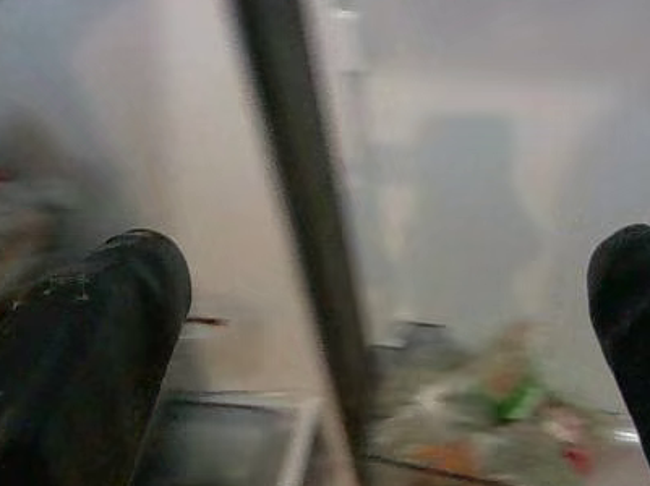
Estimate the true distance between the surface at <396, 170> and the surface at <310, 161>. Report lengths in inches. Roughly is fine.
2

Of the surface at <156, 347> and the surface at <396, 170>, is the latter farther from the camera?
yes

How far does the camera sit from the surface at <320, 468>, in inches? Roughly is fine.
24

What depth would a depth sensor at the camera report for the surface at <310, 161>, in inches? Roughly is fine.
16

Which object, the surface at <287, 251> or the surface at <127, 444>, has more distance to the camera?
surface at <287, 251>

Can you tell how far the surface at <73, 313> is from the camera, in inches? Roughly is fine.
3

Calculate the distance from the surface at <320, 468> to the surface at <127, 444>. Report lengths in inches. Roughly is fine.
22

